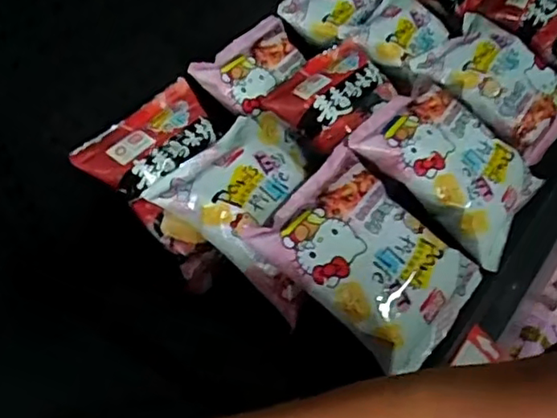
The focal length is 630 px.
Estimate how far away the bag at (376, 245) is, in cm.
52.0
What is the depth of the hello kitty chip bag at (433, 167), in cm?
60.2
